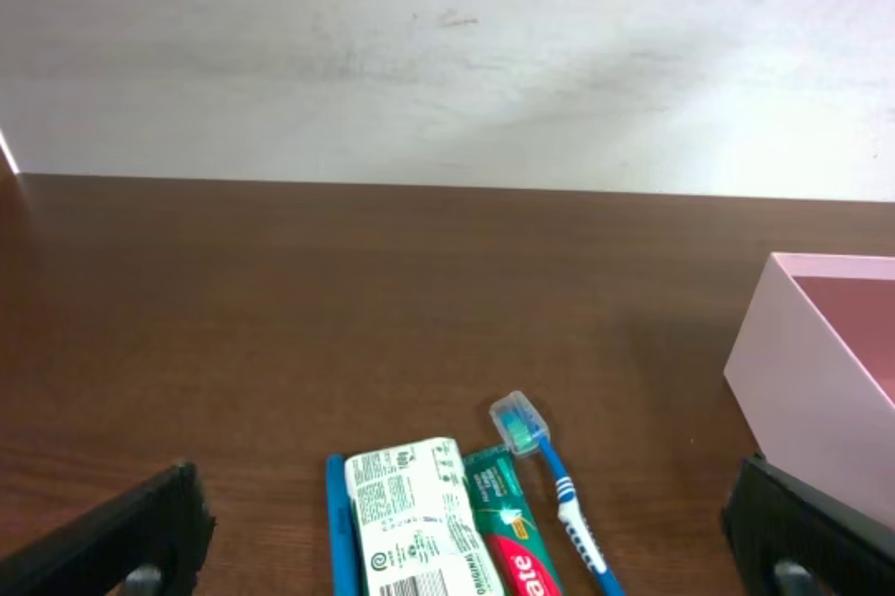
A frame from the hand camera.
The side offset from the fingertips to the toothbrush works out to 2.8 cm to the right.
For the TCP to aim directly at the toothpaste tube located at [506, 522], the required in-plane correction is 1.6 cm to the right and 13.0 cm down.
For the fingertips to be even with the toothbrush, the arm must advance 17.2 cm.
